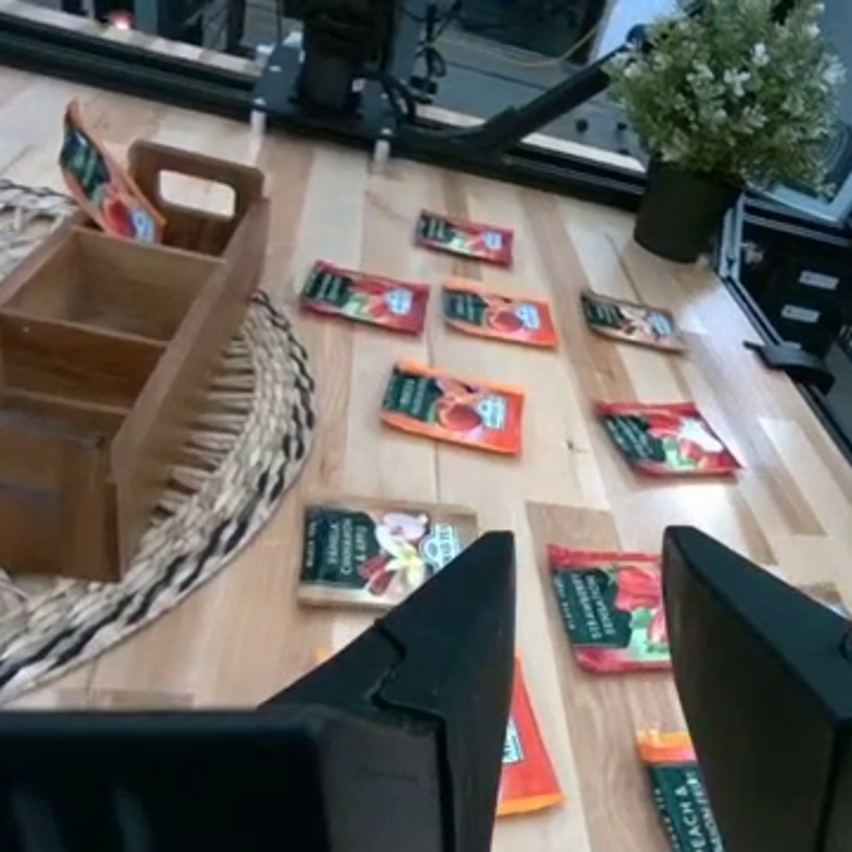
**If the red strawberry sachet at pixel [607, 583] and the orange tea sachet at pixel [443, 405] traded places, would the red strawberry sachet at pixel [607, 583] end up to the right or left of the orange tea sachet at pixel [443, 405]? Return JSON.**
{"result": "left"}

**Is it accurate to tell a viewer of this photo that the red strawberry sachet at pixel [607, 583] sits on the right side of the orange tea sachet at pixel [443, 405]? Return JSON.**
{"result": "yes"}

